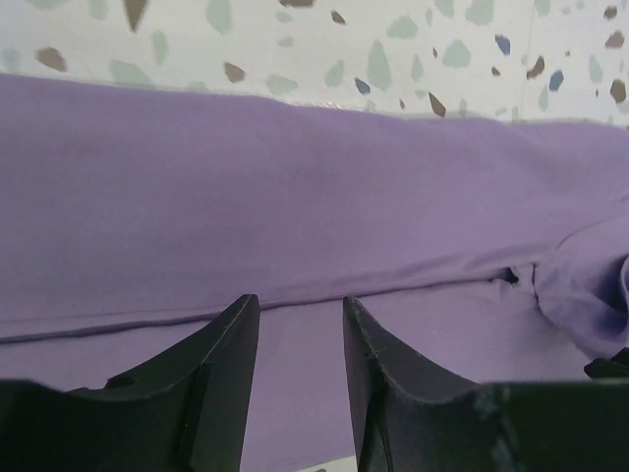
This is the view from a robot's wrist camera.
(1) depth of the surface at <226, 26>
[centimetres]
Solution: About 18.7 centimeters.
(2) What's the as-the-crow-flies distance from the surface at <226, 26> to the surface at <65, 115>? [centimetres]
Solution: About 8.6 centimeters.
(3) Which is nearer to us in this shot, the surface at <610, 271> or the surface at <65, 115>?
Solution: The surface at <65, 115>.
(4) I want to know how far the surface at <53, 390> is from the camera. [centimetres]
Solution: About 3.7 centimeters.
